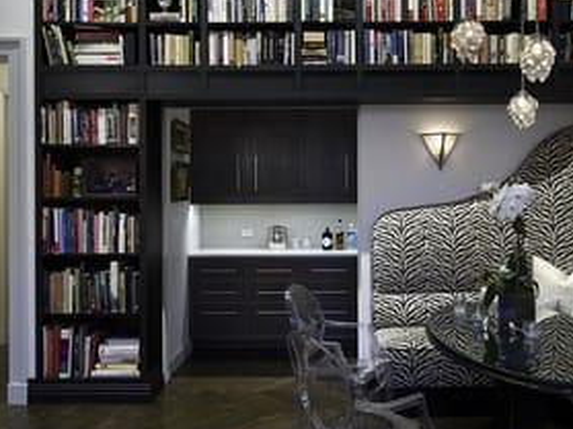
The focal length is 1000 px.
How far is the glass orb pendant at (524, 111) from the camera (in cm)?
506.6
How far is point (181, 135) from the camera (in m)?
7.977
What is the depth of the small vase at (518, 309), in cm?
450.4
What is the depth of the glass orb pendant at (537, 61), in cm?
474.6
